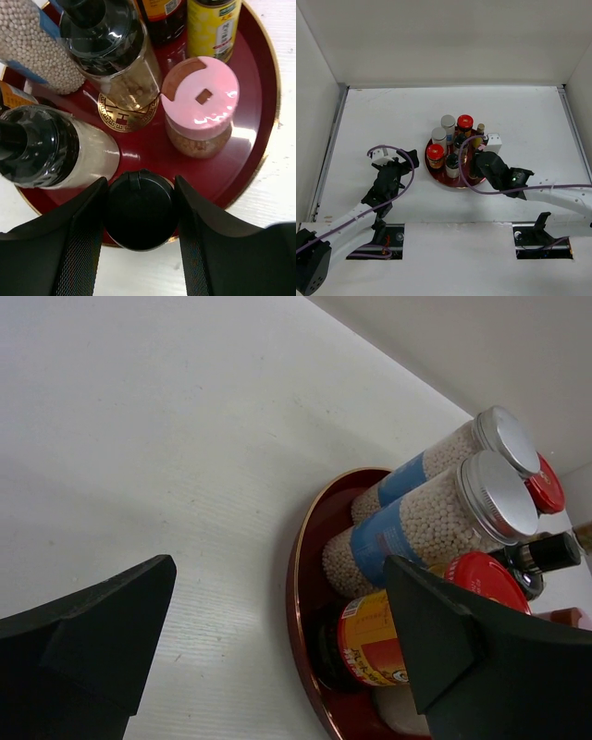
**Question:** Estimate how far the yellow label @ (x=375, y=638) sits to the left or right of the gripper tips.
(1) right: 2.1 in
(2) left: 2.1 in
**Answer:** 1

